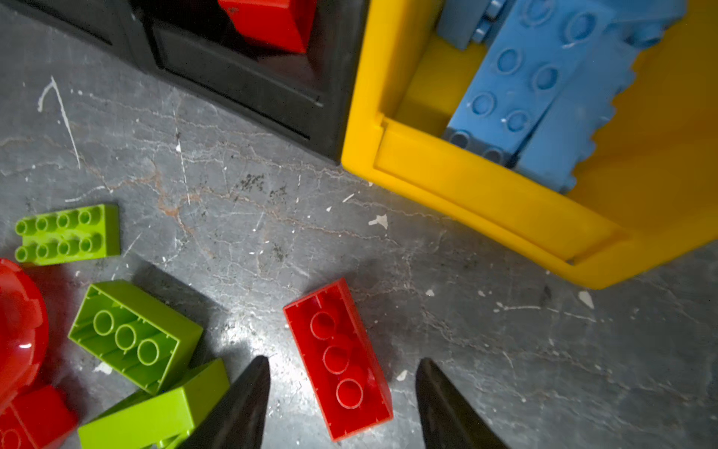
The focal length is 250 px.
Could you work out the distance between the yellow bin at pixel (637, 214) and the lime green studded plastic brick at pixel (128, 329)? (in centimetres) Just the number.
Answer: 24.1
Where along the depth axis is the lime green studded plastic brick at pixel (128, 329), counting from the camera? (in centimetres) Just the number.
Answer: 14.3
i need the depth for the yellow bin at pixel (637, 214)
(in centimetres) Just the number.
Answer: 8.9
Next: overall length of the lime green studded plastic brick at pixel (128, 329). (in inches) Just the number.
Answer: 2.7
